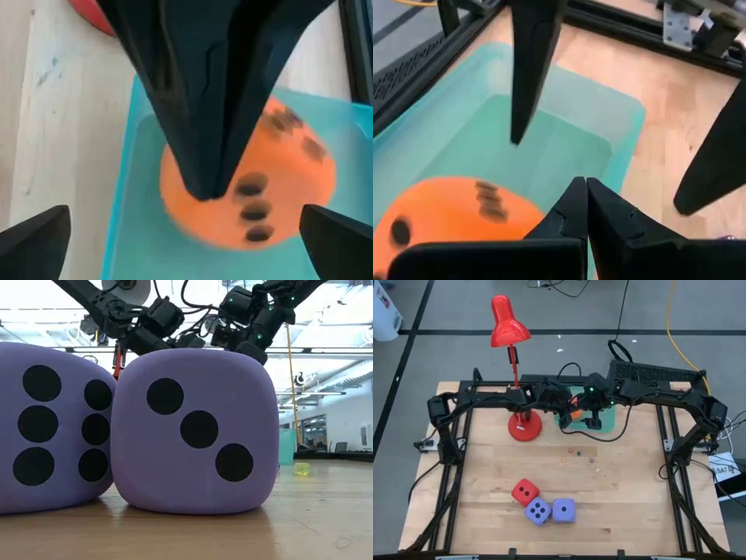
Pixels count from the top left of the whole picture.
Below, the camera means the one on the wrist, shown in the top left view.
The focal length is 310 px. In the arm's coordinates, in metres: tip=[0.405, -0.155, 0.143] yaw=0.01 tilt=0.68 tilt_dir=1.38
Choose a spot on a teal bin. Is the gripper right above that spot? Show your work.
Teal bin: at (124, 269)
Spot straight below the gripper: (140, 242)
Offset right in the image ≈ -0.012 m
Offset up in the image ≈ -0.020 m
Image right, in the arm's axes = (cos(yaw), sin(yaw)) = (cos(0.01), sin(0.01)) = (1.000, 0.010)
Image up, in the arm's axes = (-sin(yaw), cos(yaw)) = (-0.010, 1.000)
Move = offset right × image right + offset up × image up = -0.012 × (1.000, 0.010) + (-0.020) × (-0.010, 1.000) = (-0.012, -0.020) m
Goal = tip + move = (0.405, -0.155) + (-0.012, -0.020) = (0.393, -0.175) m
Length of the move = √((-0.012)² + (-0.020)²) = 0.023 m
Lined up (within 0.02 m)? 0.023 ≥ 0.02, so no
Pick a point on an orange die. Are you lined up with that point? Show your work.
Orange die: at (254, 198)
Spot straight below the gripper: (140, 242)
Offset right in the image ≈ 0.050 m
Offset up in the image ≈ 0.017 m
Image right, in the arm's axes = (cos(yaw), sin(yaw)) = (cos(0.01), sin(0.01)) = (1.000, 0.010)
Image up, in the arm's axes = (-sin(yaw), cos(yaw)) = (-0.010, 1.000)
Move = offset right × image right + offset up × image up = 0.050 × (1.000, 0.010) + 0.017 × (-0.010, 1.000) = (0.050, 0.018) m
Goal = tip + move = (0.405, -0.155) + (0.050, 0.018) = (0.455, -0.137) m
Length of the move = √(0.050² + 0.018²) = 0.053 m
Lined up (within 0.02 m)? 0.053 ≥ 0.02, so no
